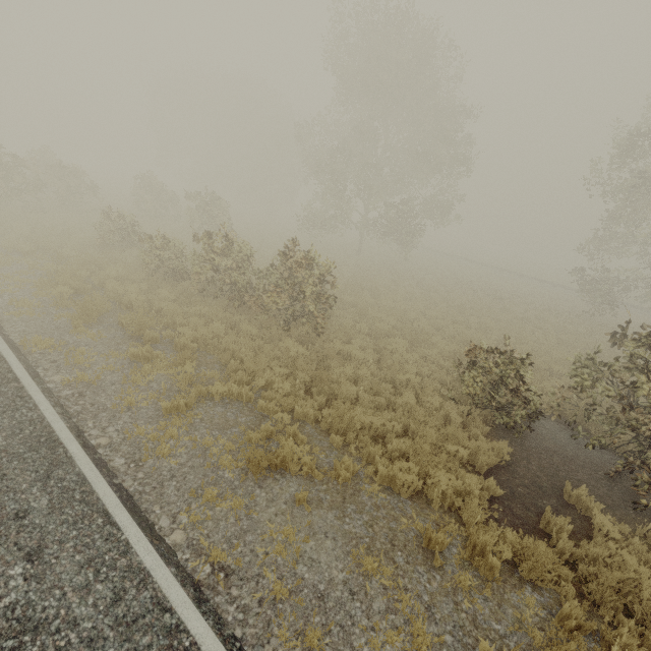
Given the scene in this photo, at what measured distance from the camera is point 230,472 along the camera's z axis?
17.9 ft

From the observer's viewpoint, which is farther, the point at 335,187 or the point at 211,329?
the point at 335,187

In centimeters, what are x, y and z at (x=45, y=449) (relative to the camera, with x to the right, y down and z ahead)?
(-435, 192, 505)

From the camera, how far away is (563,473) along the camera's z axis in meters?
7.60

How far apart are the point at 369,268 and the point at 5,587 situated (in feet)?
76.9

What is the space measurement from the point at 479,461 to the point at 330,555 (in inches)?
160

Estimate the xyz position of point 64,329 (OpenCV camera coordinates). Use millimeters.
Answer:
(-6964, 95, 8688)

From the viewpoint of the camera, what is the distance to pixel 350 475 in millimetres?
5777

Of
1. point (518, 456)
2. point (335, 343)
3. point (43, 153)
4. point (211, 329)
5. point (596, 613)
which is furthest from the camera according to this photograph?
point (43, 153)

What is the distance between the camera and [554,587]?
4531 millimetres

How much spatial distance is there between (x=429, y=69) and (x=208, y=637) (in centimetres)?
2883

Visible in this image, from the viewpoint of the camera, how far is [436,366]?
11.2m

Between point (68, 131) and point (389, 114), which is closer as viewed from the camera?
point (389, 114)

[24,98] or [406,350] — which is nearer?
[406,350]

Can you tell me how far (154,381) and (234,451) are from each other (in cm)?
281

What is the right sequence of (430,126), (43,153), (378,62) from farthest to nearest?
(43,153) → (430,126) → (378,62)

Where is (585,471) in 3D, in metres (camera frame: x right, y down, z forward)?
(6.26, 3.51, 7.84)

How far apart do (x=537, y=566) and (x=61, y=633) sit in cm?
598

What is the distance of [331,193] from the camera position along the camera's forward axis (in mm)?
23891

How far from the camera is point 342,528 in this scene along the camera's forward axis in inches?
197
